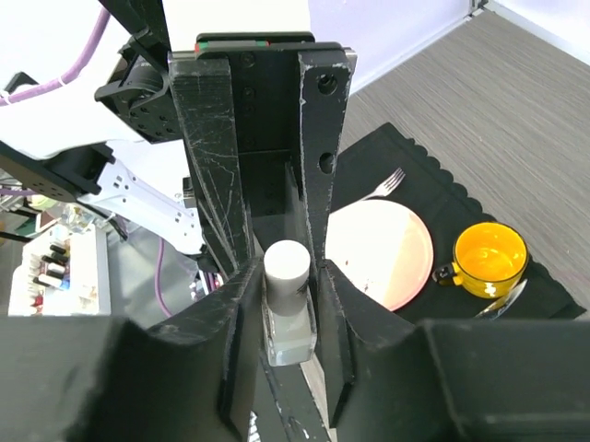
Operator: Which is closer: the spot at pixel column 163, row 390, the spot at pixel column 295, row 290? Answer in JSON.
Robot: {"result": "spot at pixel column 163, row 390"}
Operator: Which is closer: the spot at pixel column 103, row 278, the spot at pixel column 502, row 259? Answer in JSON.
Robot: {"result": "spot at pixel column 502, row 259"}
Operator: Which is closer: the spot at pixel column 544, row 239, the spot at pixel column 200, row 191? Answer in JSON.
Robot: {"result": "spot at pixel column 200, row 191"}
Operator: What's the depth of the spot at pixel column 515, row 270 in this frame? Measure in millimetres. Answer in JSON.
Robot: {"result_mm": 497}
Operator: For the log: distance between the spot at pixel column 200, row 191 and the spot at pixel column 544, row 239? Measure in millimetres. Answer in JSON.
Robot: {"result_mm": 551}
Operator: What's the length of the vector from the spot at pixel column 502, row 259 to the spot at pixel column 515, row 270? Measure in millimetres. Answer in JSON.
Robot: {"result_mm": 38}
